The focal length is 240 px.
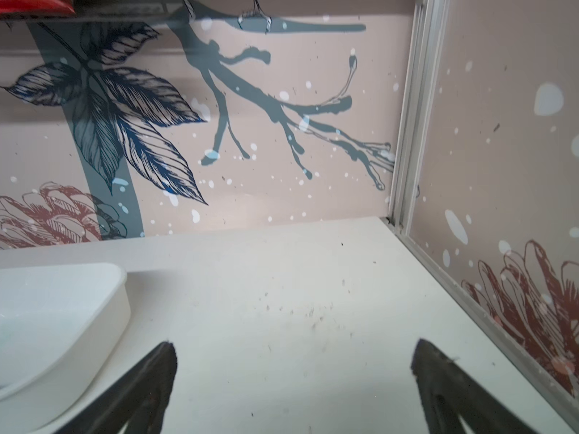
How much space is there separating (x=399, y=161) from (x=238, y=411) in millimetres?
494

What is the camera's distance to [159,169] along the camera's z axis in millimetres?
512

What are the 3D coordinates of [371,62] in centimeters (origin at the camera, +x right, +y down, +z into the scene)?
(16.2, -28.6, 47.8)

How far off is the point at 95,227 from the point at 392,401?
0.613 meters

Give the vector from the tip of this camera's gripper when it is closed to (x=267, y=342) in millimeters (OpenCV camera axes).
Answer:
(-27, 87, 191)

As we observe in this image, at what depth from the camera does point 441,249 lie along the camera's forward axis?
0.457 meters

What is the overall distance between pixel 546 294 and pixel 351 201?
354mm

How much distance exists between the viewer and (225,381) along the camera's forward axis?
0.250 m

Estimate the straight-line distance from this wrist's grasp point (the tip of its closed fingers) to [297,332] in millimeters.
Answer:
216

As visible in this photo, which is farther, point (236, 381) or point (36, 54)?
point (36, 54)

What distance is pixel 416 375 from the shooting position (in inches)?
3.67

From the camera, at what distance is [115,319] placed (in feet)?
0.920

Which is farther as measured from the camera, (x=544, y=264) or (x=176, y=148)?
(x=176, y=148)

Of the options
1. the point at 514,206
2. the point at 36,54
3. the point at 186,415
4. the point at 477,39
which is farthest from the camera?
the point at 36,54

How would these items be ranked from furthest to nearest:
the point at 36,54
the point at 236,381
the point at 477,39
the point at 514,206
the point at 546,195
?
the point at 36,54
the point at 477,39
the point at 514,206
the point at 546,195
the point at 236,381

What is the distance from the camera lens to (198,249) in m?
0.462

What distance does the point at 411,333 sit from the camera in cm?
28.7

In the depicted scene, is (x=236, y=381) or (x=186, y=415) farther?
(x=236, y=381)

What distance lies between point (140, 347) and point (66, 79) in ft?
1.501

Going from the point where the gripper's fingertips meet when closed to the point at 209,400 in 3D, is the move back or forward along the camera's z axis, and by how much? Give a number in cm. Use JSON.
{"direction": "forward", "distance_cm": 14.0}

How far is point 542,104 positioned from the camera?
270mm

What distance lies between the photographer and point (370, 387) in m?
0.239

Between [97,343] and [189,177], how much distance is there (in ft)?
1.114

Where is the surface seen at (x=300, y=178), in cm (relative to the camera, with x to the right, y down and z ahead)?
(2.7, -8.2, 55.0)

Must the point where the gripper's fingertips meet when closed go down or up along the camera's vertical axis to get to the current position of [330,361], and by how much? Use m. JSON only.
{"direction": "down", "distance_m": 0.096}

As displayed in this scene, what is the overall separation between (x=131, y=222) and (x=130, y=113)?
213 mm

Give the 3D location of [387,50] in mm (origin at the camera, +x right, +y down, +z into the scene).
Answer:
(192, -304, 471)
